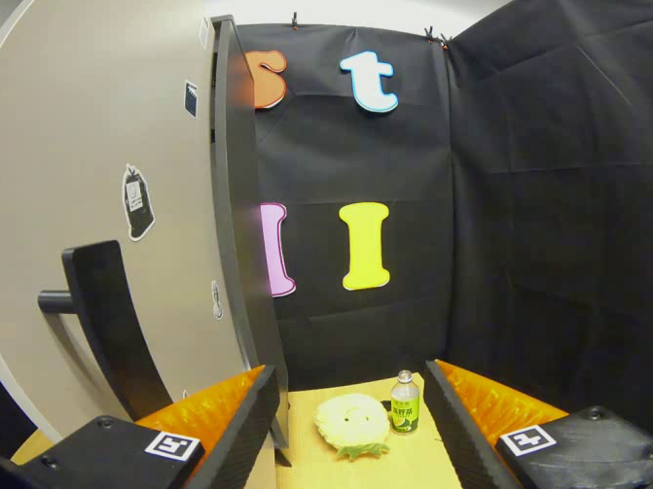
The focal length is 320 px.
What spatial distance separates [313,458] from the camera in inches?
20.95

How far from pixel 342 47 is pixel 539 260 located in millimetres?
971

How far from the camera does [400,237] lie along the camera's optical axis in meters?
0.992

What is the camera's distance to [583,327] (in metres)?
0.546

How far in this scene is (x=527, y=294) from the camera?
2.411 ft

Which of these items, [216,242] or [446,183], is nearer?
[216,242]

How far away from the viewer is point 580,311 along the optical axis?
55.8 cm

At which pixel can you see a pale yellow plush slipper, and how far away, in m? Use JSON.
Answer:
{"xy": [352, 424], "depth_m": 0.579}

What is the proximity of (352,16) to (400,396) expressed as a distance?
1.349 m

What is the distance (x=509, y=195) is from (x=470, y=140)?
0.267 metres

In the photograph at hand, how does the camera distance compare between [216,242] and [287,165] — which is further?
[287,165]

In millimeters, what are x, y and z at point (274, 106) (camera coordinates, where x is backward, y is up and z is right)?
(-869, 473, -163)

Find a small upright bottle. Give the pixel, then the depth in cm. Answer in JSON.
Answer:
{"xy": [405, 403], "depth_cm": 56.9}

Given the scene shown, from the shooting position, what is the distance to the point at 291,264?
95.0 centimetres

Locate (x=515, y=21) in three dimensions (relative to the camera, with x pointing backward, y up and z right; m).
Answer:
(-0.558, 0.723, 0.516)

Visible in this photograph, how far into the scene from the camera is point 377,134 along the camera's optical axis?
36.74 inches

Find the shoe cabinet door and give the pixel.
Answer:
(90, 192)

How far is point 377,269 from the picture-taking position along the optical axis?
99.5cm

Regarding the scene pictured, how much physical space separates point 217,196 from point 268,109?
61.5 cm

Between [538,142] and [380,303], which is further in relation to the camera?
[380,303]

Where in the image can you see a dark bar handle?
[110, 328]
